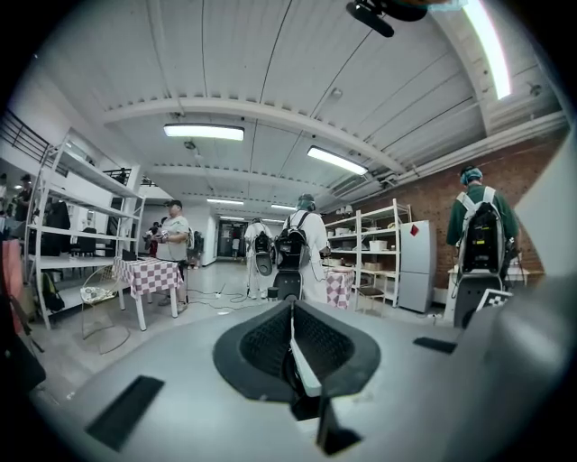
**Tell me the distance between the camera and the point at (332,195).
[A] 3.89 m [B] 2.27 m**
[A] 3.89 m

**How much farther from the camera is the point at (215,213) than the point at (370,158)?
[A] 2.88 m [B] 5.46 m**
[A] 2.88 m

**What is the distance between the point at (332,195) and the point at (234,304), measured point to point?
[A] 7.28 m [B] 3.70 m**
[B] 3.70 m

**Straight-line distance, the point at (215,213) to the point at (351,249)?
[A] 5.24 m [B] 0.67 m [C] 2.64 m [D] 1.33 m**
[A] 5.24 m

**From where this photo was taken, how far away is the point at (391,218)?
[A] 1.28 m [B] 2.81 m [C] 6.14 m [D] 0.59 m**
[B] 2.81 m

